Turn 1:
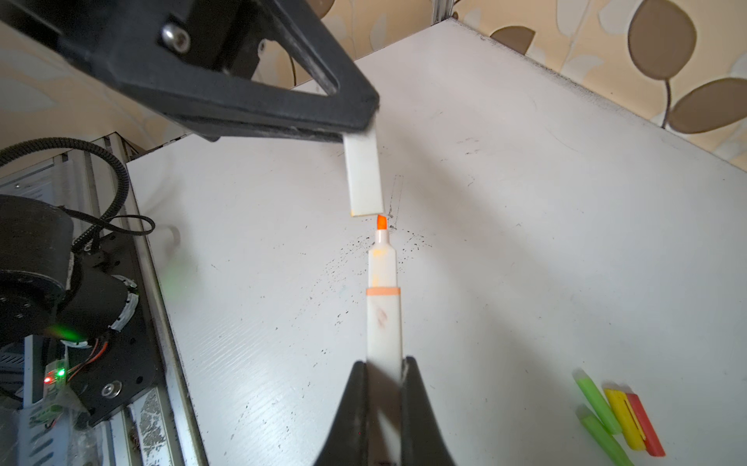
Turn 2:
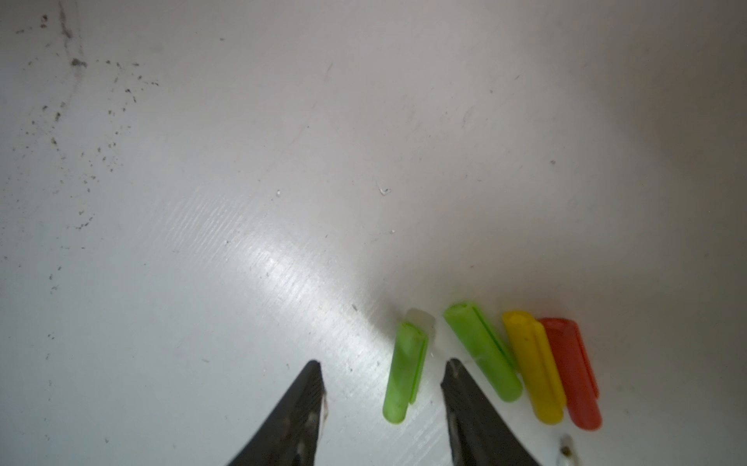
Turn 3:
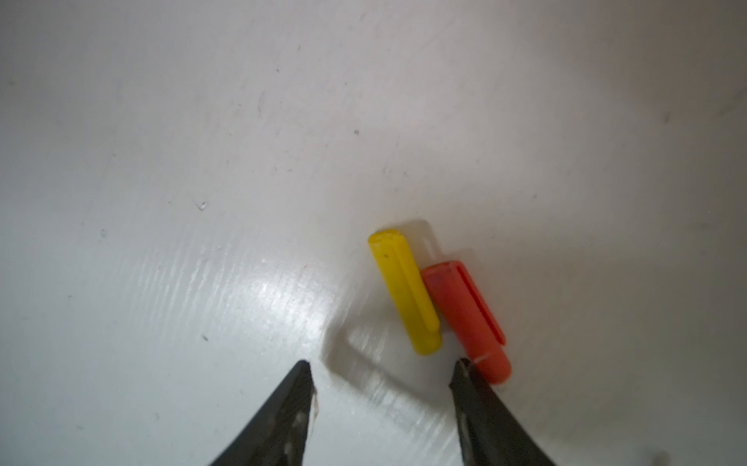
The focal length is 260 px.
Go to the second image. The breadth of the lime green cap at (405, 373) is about 1.4 centimeters.
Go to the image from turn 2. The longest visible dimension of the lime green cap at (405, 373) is 4.3 centimeters.
